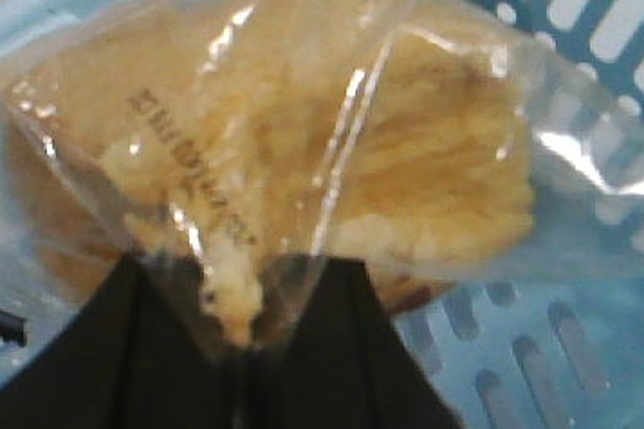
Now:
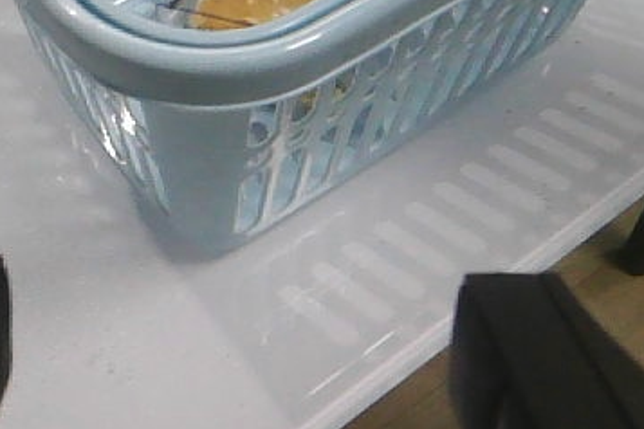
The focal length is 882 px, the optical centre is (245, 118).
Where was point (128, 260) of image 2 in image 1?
out of view
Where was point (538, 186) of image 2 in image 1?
out of view
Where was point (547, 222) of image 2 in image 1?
out of view
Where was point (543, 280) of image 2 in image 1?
on the gripper
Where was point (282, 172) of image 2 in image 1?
out of view
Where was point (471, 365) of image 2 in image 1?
on the gripper
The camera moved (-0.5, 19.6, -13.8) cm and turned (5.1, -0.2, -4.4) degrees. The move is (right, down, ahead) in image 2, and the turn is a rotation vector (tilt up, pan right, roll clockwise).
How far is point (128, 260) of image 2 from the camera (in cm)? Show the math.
In image 1: out of view, so can't triangulate
Depth by eye: about 40.7 cm
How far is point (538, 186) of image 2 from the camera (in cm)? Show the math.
In image 1: out of view, so can't triangulate
Depth by eye: about 43.3 cm
